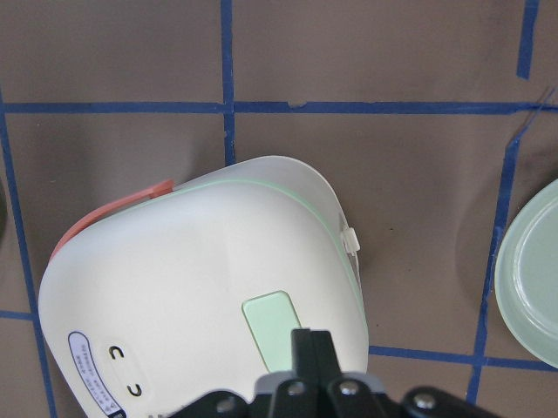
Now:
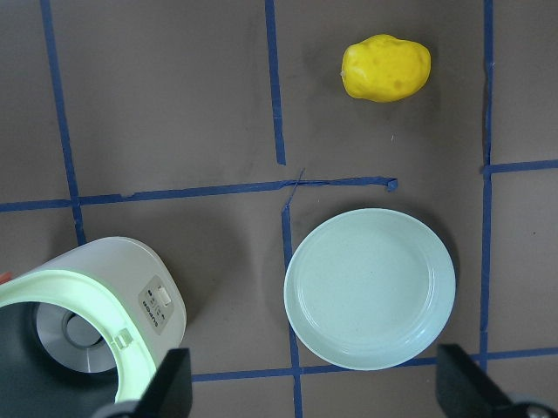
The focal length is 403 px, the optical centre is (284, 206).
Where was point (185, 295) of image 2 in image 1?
hidden
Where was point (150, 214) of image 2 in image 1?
[322, 133]
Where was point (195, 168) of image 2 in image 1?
[395, 74]
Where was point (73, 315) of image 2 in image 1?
hidden
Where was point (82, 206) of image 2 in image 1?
[236, 114]
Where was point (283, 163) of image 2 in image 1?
[525, 76]
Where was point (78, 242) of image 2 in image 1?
[226, 159]
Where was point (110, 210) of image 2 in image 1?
[271, 122]
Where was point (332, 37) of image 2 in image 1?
out of view
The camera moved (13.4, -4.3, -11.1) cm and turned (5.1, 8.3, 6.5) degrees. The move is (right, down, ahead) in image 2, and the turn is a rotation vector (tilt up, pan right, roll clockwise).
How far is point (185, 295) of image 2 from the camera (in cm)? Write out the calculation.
Match in image 1: hidden, so can't triangulate
Depth by eye: about 49.3 cm
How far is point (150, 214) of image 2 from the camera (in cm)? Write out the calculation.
Match in image 1: (322, 133)
Lens distortion: small
Without the rotation = (322, 133) rotated by (-5.1, -8.3, -6.5) degrees = (257, 169)
Parallax in x = 257 - 150 = 107 px
Pixels from centre = 257 - 284 = -27 px
Depth = (focal length * move right - pixels from centre * move ahead) / parallax = (403 * 13.4 - (-27) * (-11.1)) / 107 = (5400.2 - 299.7) / 107 = 5100.5 / 107 = 47.7 cm
